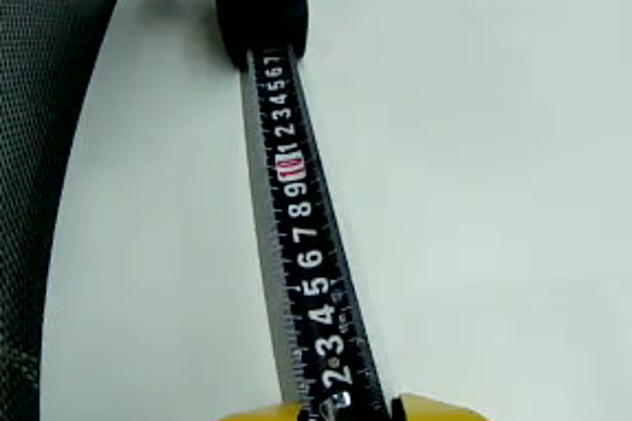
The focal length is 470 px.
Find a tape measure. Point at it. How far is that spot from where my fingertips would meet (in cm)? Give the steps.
Where the fingertips would meet: pixel (351, 398), depth ~ 12.5 cm
Tape measure: pixel (327, 369), depth ~ 12.8 cm
Forward = object depth - fingertip depth = 12.8 - 12.5 = 0.3 cm
Right of the fingertips ~ -0.7 cm
Down from the fingertips ~ -0.8 cm
Total distance = sqrt(forward**2 + right**2 + down**2) = sqrt(0.3**2 + (-0.7)**2 + (-0.8)**2) = 1.1 cm
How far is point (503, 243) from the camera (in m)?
0.163
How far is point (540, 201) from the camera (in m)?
0.175
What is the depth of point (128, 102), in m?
0.216
